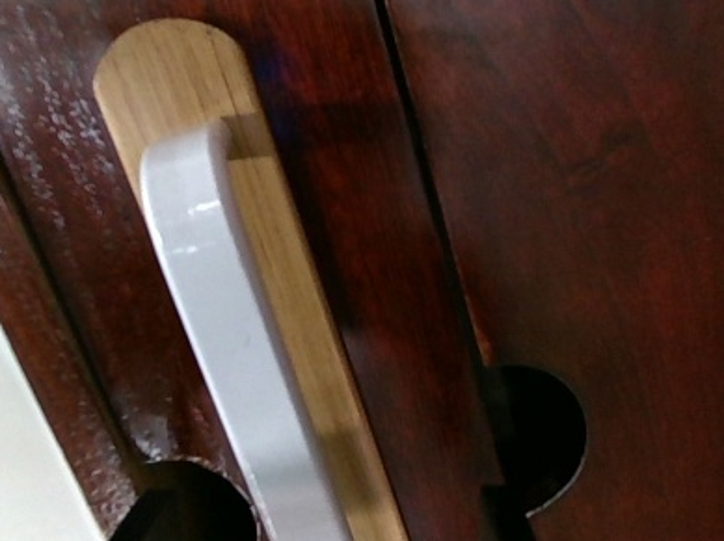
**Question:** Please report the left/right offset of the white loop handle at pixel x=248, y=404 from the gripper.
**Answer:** Maybe 0.4 in left.

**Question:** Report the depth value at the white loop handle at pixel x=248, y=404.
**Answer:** I'd say 5.1 in.

